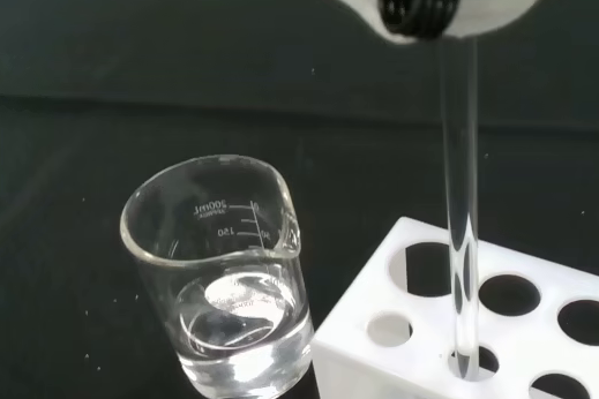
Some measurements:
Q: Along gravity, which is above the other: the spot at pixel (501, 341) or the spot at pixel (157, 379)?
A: It's the spot at pixel (501, 341).
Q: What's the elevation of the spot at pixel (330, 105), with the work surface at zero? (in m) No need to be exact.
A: Its height is 0.00 meters.
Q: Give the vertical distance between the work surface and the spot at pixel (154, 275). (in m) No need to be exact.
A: It's 0.09 meters up.
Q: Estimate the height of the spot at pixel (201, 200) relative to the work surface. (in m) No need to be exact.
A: Its height is 0.08 meters.
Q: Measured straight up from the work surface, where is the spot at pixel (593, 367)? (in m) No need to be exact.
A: Its height is 0.09 meters.
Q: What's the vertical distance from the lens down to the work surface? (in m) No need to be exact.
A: It's 0.28 meters up.
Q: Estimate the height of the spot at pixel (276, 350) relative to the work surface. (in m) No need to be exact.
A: It's 0.03 meters up.
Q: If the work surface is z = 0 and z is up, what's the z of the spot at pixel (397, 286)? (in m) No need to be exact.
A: It's 0.09 meters up.
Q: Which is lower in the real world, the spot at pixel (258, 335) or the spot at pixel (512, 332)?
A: It's the spot at pixel (258, 335).
